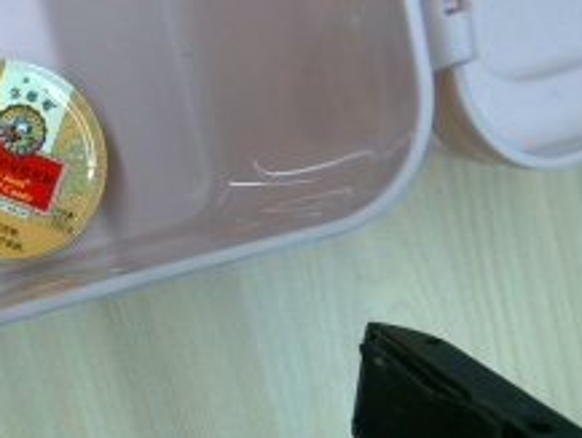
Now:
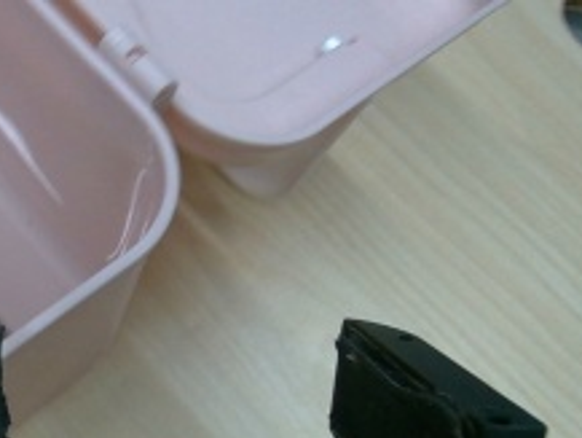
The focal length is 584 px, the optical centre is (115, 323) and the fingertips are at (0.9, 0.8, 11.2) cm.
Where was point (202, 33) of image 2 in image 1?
out of view
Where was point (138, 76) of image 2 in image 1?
[442, 34]
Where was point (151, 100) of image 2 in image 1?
[438, 68]
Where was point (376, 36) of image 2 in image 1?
out of view
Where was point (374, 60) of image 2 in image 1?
out of view
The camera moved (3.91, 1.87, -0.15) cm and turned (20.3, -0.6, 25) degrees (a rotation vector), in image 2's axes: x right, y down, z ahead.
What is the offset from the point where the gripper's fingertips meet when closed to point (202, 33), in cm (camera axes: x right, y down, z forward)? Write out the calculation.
Same point in image 1: out of view, so can't triangulate
Estimated depth ≈ 18.3 cm
Right of the camera = (x - centre x) * depth / focal length = (202 - 115) * 18.3 / 584 = 2.7 cm
Down from the camera = (y - centre y) * depth / focal length = (33 - 323) * 18.3 / 584 = -9.1 cm
Offset = (right, down, depth) - fingertips = (2.7, -9.1, 18.3) - (0.9, 0.8, 11.2) = (1.8, -9.9, 7.1) cm
If I closed now, would that point be between the fingertips? no
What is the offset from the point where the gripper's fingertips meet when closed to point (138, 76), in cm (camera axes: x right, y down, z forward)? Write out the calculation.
Same point in image 1: (442, 34)
Lens distortion: small
Without the rotation = (442, 34) rotated by (-20.3, 0.6, -25) degrees = (314, 161)
Shift in x = 314 - 138 = 176 px
Pixels from centre = 314 - 115 = 199 px
Depth = (focal length * move right - pixels from centre * move ahead) / shift = (584 * 3.91 - 199 * (-0.15)) / 176 = (2283.44 - (-29.85)) / 176 = 2313.29 / 176 = 13.1 cm
Right of the camera = (x - centre x) * depth / focal length = (138 - 115) * 13.1 / 584 = 0.5 cm
Down from the camera = (y - centre y) * depth / focal length = (76 - 323) * 13.1 / 584 = -5.5 cm
Offset = (right, down, depth) - fingertips = (0.5, -5.5, 13.1) - (0.9, 0.8, 11.2) = (-0.4, -6.3, 1.9) cm
If I closed now, would that point be between the fingertips? no
